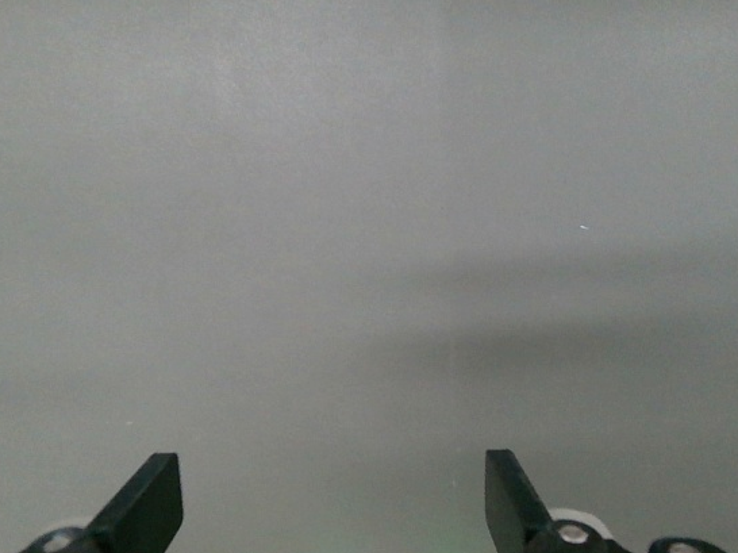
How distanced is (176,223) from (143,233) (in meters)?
0.037

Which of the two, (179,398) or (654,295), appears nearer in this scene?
(654,295)

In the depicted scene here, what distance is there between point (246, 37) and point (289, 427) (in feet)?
1.353

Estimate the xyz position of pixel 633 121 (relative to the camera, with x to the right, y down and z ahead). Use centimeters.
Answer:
(25.4, -15.0, 50.5)

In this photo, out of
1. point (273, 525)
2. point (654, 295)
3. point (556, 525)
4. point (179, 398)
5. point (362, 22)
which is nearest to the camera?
point (556, 525)

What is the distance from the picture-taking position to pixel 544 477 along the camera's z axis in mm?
603

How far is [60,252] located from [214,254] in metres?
0.166

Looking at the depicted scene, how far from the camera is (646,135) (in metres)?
0.508

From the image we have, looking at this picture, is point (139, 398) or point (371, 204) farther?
point (139, 398)

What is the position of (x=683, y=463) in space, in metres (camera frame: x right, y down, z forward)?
(0.361, 0.214, 0.593)

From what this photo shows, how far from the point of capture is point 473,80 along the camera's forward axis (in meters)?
0.500

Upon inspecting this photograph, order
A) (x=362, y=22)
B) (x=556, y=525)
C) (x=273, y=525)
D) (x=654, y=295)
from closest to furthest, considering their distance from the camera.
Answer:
(x=556, y=525) < (x=362, y=22) < (x=654, y=295) < (x=273, y=525)

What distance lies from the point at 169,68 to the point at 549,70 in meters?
0.362

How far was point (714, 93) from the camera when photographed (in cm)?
49.7

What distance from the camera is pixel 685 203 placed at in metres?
0.522

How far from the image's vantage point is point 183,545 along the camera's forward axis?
25.24 inches

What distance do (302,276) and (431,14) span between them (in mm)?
282

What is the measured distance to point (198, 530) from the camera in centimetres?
63.5

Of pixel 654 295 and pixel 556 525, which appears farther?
pixel 654 295

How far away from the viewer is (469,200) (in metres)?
0.528

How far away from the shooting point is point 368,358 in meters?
0.572

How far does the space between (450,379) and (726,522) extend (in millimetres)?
380

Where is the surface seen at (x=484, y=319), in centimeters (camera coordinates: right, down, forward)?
(12.3, 4.6, 55.8)
